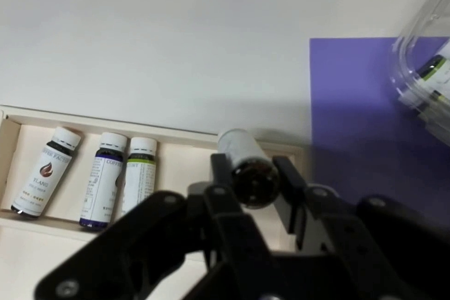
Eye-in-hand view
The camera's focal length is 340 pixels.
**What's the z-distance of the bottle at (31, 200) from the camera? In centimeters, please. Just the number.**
27.4

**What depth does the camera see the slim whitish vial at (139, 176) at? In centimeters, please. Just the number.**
26.8

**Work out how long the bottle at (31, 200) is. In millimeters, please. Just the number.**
77

